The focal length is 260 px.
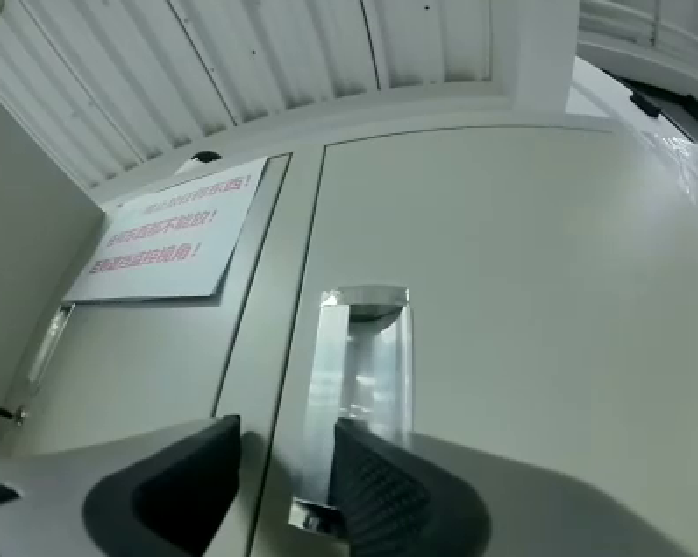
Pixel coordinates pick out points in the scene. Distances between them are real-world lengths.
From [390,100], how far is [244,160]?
1050mm

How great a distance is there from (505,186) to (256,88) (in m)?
1.341

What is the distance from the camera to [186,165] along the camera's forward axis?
0.326 m

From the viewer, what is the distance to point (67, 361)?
0.440 ft

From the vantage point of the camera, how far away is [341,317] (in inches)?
5.06

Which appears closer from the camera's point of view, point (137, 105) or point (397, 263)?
point (397, 263)

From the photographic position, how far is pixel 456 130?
196 millimetres

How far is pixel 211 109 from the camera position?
1.123 metres

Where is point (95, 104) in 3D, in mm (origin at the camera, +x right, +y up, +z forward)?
(-1375, 1056, 932)

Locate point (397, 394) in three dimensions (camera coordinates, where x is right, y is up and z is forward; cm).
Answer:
(2.3, -5.2, 11.5)

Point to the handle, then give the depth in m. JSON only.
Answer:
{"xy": [362, 351], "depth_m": 0.124}

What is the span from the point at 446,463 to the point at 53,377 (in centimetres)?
27.9

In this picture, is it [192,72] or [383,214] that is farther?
[192,72]

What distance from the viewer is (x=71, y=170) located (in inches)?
49.33

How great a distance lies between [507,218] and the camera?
15.3 centimetres

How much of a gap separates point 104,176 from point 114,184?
0.694 ft

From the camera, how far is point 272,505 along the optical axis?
0.080 m

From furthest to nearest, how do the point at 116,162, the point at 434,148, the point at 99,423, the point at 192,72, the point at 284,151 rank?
the point at 116,162, the point at 192,72, the point at 284,151, the point at 434,148, the point at 99,423
